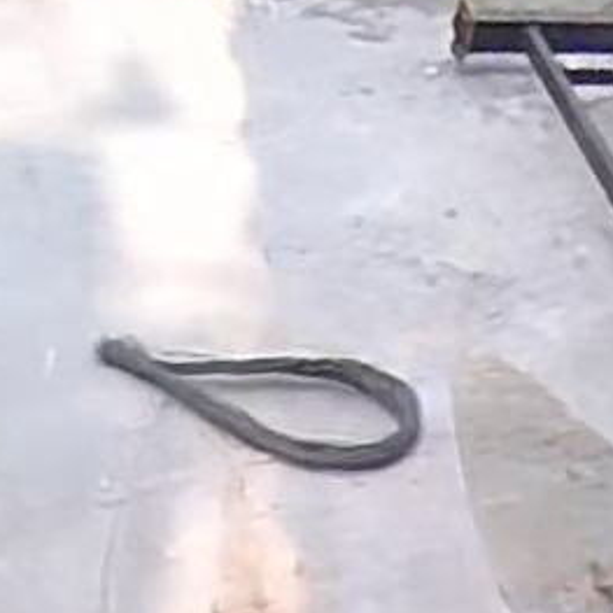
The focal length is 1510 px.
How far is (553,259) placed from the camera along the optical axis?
206.5cm

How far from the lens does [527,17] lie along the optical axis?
2.569 meters

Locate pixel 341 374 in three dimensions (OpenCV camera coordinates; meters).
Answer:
(0.043, 0.083, 1.847)

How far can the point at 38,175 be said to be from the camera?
82.83 inches

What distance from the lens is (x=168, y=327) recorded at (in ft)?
6.153

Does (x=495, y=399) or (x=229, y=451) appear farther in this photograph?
(x=229, y=451)

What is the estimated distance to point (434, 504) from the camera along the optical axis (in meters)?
1.656

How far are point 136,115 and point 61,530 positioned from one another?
0.843 meters

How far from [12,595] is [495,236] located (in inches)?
35.11

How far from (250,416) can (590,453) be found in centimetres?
108.9

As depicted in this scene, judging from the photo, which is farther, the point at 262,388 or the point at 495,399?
the point at 262,388

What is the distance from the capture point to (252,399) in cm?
179.3

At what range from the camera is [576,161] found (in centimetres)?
226.0

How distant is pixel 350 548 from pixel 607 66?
115.8 cm

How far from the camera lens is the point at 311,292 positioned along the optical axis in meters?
1.978

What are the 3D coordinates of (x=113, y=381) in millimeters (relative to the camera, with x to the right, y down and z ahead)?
(-230, 89, 1786)

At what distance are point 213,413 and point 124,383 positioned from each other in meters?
0.112

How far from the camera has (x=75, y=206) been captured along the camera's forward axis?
2053mm

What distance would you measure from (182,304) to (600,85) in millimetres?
879

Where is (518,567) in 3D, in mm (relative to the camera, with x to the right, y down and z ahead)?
(94, 116, 665)
